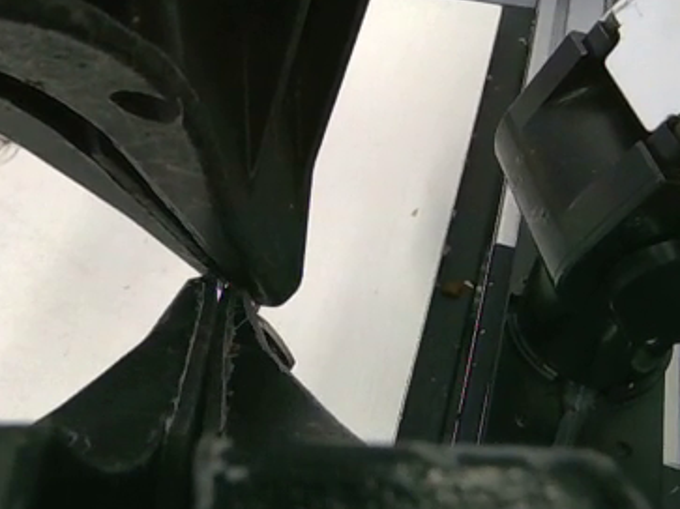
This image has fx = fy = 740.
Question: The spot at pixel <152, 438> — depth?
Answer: Roughly 2.9 inches from the viewpoint.

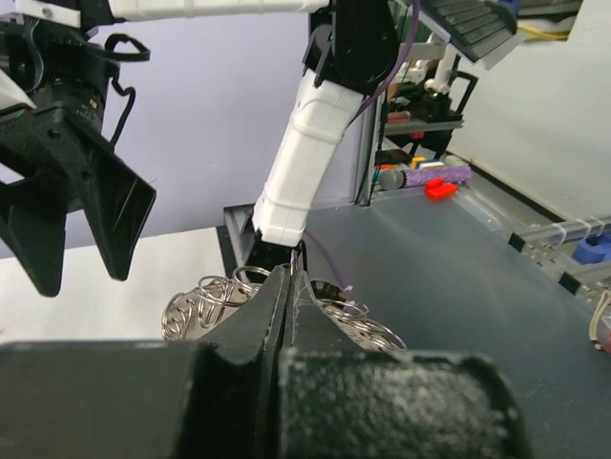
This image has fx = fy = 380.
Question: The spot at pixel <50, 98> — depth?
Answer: Roughly 11.0 inches from the viewpoint.

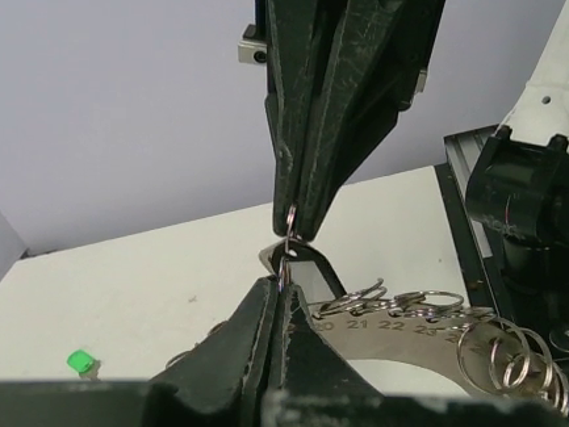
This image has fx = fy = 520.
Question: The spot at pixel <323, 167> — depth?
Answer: Roughly 6.5 inches from the viewpoint.

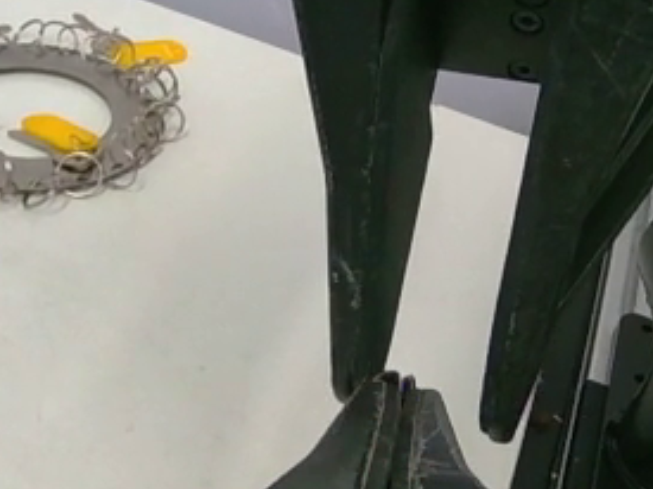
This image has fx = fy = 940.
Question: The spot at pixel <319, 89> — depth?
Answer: Roughly 5.9 inches from the viewpoint.

